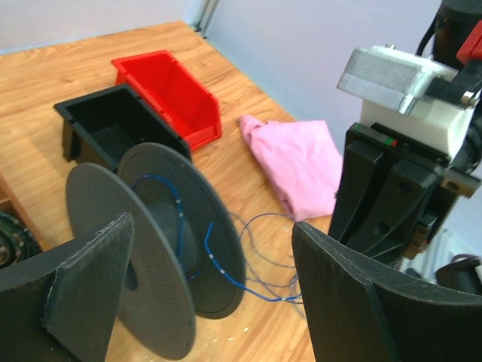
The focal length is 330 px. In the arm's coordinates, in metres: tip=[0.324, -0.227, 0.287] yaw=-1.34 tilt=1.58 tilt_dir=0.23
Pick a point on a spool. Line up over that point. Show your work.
Spool: pixel (178, 288)
Where the gripper would land: (123, 356)
Error right in the picture ≈ 0.012 m
Error up in the picture ≈ 0.013 m
Picture right, in the arm's axes = (cos(yaw), sin(yaw)) = (cos(-1.34), sin(-1.34)) = (0.229, -0.973)
Picture up, in the arm's axes = (-sin(yaw), cos(yaw)) = (0.973, 0.229)
Move = error right × picture right + error up × picture up = 0.012 × (0.229, -0.973) + 0.013 × (0.973, 0.229) = (0.015, -0.009) m
New position = tip + move = (0.324, -0.227) + (0.015, -0.009) = (0.339, -0.236) m
Distance to move = √(0.015² + (-0.009)²) = 0.017 m
Lined up before the move (within 0.02 m)? 0.017 < 0.02, so yes
